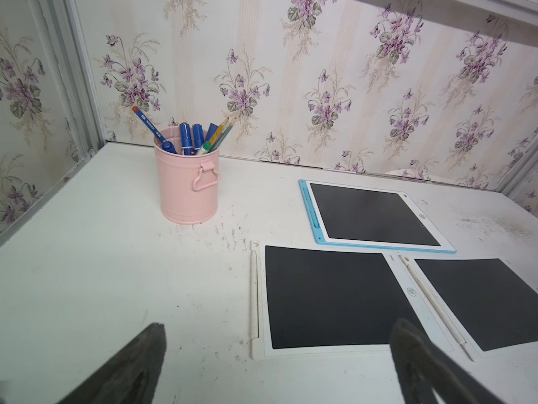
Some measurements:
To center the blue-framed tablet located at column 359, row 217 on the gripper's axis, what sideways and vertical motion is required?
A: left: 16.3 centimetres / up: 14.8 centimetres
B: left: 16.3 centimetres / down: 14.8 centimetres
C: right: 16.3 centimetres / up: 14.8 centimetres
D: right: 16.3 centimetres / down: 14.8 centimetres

D: right: 16.3 centimetres / down: 14.8 centimetres

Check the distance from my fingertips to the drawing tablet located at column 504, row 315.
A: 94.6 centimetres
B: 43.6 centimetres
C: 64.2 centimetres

B: 43.6 centimetres

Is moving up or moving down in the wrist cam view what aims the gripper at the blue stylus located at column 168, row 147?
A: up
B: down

A: up

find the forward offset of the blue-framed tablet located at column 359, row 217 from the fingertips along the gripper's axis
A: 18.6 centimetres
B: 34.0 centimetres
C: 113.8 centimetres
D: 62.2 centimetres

B: 34.0 centimetres

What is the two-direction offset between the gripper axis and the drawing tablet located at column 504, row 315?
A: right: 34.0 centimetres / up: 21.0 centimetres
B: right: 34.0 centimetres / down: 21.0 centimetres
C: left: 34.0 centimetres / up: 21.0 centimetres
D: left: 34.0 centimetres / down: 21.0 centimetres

B: right: 34.0 centimetres / down: 21.0 centimetres

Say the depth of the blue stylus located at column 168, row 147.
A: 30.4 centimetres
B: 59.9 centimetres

A: 30.4 centimetres

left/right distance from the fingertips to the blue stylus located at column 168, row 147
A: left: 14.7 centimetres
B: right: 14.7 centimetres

A: left: 14.7 centimetres

